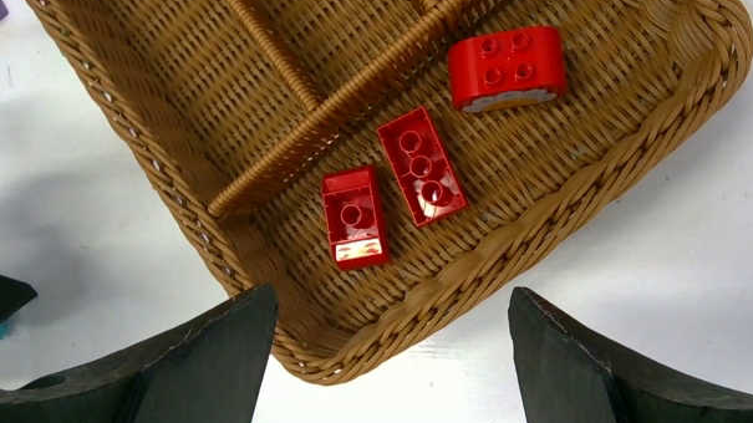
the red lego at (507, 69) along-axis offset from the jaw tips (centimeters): 15
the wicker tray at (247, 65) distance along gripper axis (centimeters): 22
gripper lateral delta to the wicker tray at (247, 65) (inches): 4 to the left
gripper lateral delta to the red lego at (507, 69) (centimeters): 6 to the right
